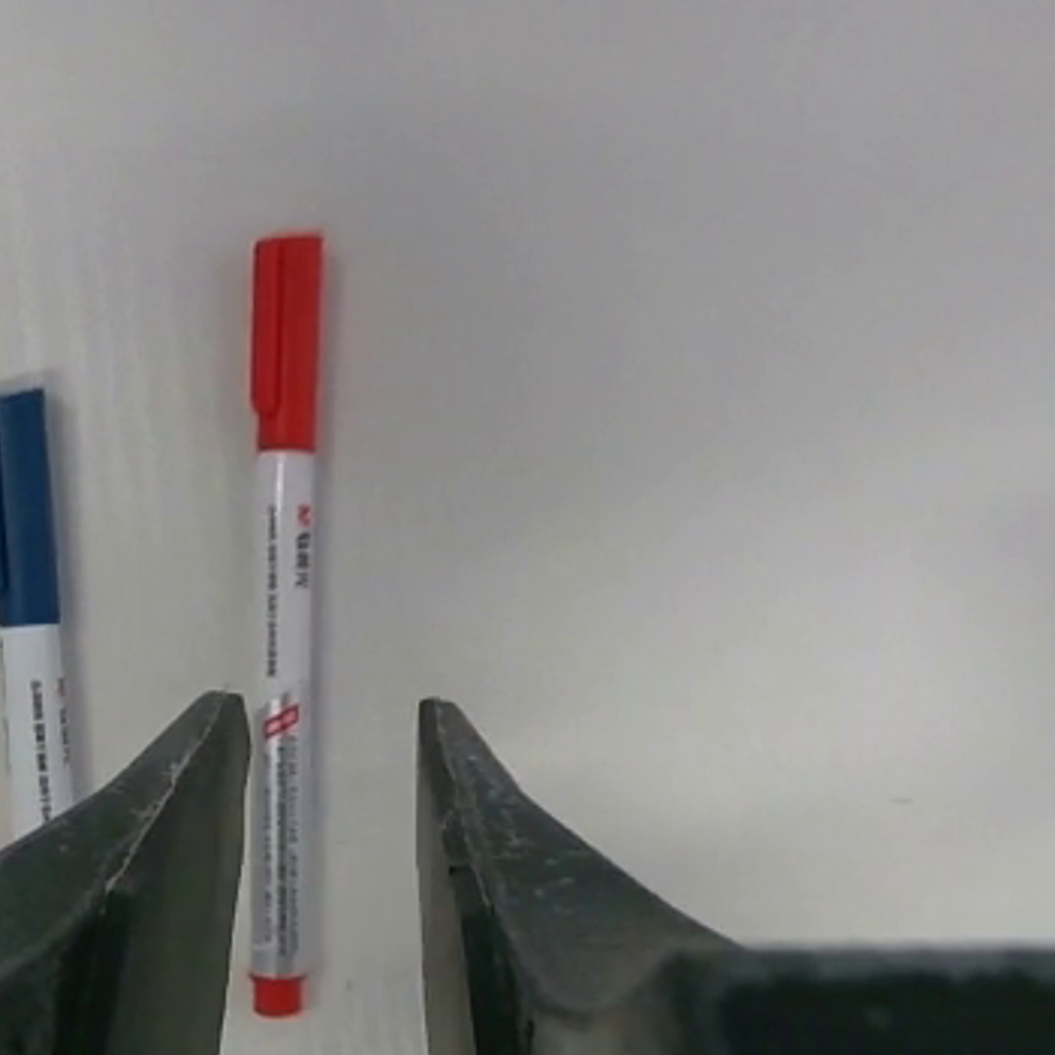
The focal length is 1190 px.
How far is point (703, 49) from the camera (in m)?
0.24
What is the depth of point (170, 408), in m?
0.21
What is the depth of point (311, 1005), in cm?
21.4
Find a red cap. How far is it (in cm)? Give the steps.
Position in the image: (284, 311)
Edge pixels: (283, 447), (288, 236)
Apparent size = √((288 − 283)² + (447 − 236)²) = 211 px
Actual size ≈ 3.8 cm
Depth = focal length × actual size / apparent size = 1190 × 3.8 / 211 = 21.4 cm
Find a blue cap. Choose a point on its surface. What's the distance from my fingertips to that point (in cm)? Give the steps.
Where the fingertips would meet: pixel (389, 733), depth ≈ 14.9 cm
Blue cap: pixel (10, 486), depth ≈ 19.8 cm
Forward = object depth − fingertip depth = 19.8 − 14.9 = 4.9 cm
Right of the fingertips ≈ -6.3 cm
Down from the fingertips ≈ -3.5 cm
Distance = √(forward² + right² + down²) = √(4.9² + (-6.3)² + (-3.5)²) = 8.7 cm
